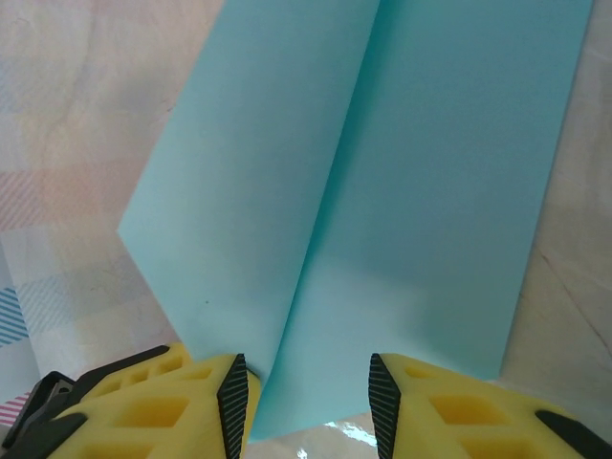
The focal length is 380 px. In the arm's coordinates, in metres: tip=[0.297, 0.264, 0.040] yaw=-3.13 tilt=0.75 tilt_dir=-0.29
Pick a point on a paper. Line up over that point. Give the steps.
Paper: at (402, 191)
Spot straight below the gripper: (371, 327)
Offset right in the image: about 0.008 m
Offset up in the image: about 0.042 m
Image right, in the arm's axes = (cos(yaw), sin(yaw)) = (cos(-3.13), sin(-3.13)) = (-1.000, -0.012)
Image up, in the arm's axes = (-sin(yaw), cos(yaw)) = (0.012, -1.000)
Move = offset right * image right + offset up * image up = 0.008 * (-1.000, -0.012) + 0.042 * (0.012, -1.000) = (-0.007, -0.042) m
New position = tip + move = (0.297, 0.264) + (-0.007, -0.042) = (0.290, 0.222) m
Length of the move = sqrt((-0.007)^2 + (-0.042)^2) = 0.043 m
Already lined up (within 0.02 m)? 0.043 >= 0.02, so no
